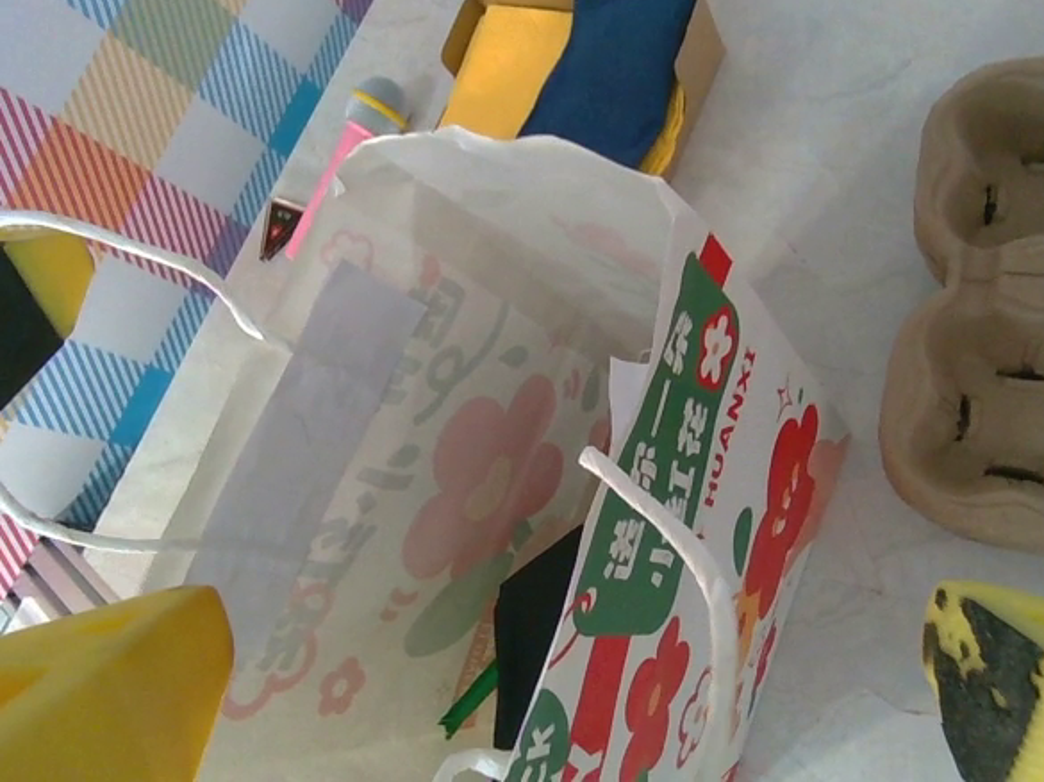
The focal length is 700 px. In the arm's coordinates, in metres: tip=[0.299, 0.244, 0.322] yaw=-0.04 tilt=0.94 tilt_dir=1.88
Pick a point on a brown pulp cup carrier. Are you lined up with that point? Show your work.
Brown pulp cup carrier: at (1012, 388)
Going straight down, the gripper lands at: (829, 642)
Error right in the image ≈ 0.099 m
Error up in the image ≈ 0.104 m
Image right, in the arm's axes = (cos(yaw), sin(yaw)) = (cos(-0.04), sin(-0.04)) = (0.999, -0.040)
Image up, in the arm's axes = (-sin(yaw), cos(yaw)) = (0.040, 0.999)
Move = error right × image right + error up × image up = 0.099 × (0.999, -0.040) + 0.104 × (0.040, 0.999) = (0.103, 0.100) m
Target = tip + move = (0.299, 0.244) + (0.103, 0.100) = (0.402, 0.344) m
Length of the move = √(0.103² + 0.100²) = 0.144 m
Lined up (within 0.02 m)? 0.144 ≥ 0.02, so no
